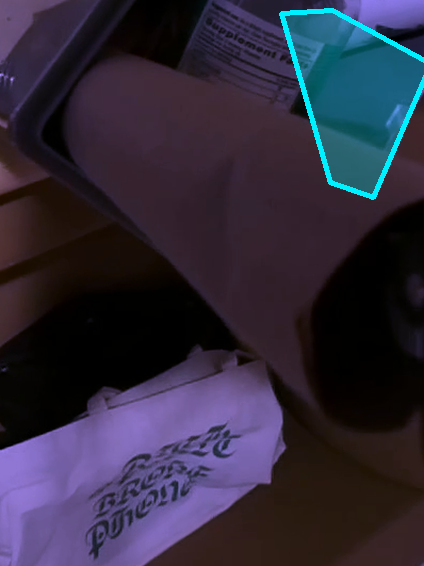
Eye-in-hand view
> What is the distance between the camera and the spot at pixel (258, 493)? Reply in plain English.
The depth of the spot at pixel (258, 493) is 1.201 m.
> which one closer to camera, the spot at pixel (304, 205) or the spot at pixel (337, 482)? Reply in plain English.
In this photo, of the spot at pixel (304, 205) and the spot at pixel (337, 482), the one closer to the camera is the spot at pixel (304, 205).
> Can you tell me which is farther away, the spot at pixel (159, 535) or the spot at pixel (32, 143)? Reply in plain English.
Between the spot at pixel (159, 535) and the spot at pixel (32, 143), the object deeper in the scene is the spot at pixel (159, 535).
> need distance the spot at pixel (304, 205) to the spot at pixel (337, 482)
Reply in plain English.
A string stretched from the spot at pixel (304, 205) to the spot at pixel (337, 482) would measure 1.085 m.
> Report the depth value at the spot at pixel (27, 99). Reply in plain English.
The distance between the lens and the spot at pixel (27, 99) is 0.265 m.
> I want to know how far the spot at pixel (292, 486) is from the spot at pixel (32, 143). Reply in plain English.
A straight line from the spot at pixel (292, 486) to the spot at pixel (32, 143) would be 1.002 m long.
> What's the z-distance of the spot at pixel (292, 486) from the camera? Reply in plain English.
The camera's distance to the spot at pixel (292, 486) comes out to 1.193 m.
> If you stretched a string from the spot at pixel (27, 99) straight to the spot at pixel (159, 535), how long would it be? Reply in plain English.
As the crow flies, the spot at pixel (27, 99) to the spot at pixel (159, 535) is 0.984 m.
